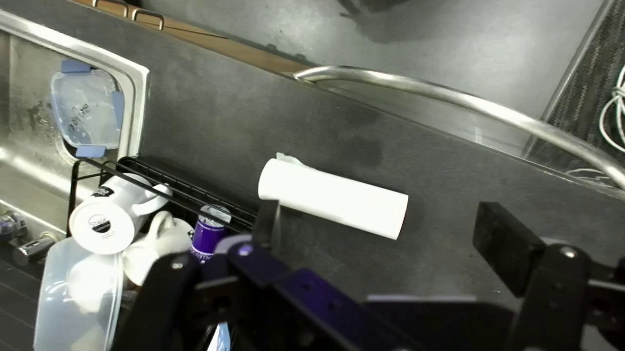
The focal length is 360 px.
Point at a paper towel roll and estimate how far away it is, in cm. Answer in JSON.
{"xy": [322, 194], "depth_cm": 51.0}
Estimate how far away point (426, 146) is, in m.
0.504
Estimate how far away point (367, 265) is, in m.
0.581
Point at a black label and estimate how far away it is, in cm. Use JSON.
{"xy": [105, 191], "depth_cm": 51.9}
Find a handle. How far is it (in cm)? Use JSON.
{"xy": [417, 87], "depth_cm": 56.5}
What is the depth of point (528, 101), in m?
1.225
